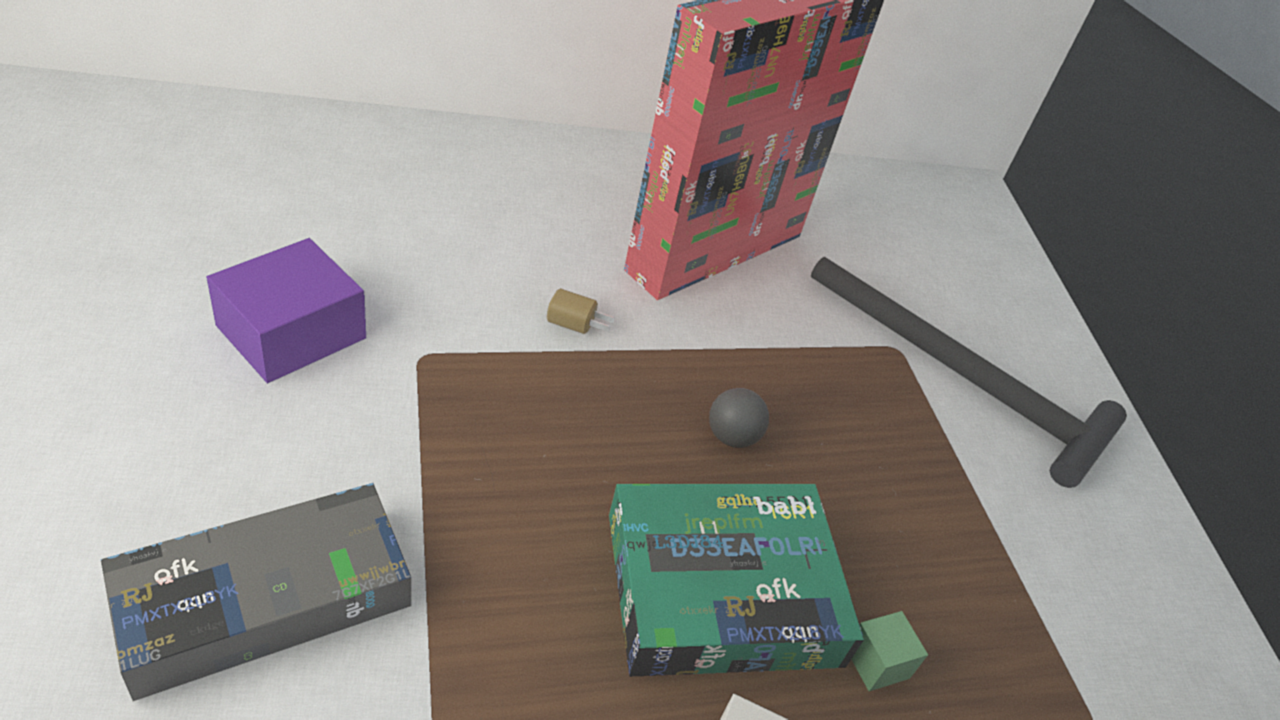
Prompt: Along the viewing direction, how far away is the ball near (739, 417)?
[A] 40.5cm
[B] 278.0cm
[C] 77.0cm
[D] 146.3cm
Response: [C] 77.0cm

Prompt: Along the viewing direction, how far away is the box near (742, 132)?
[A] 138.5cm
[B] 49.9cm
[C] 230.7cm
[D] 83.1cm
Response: [D] 83.1cm

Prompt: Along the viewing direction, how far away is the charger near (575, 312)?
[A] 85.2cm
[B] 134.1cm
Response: [A] 85.2cm

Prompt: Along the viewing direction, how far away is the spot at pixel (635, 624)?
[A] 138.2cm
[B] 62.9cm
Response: [B] 62.9cm

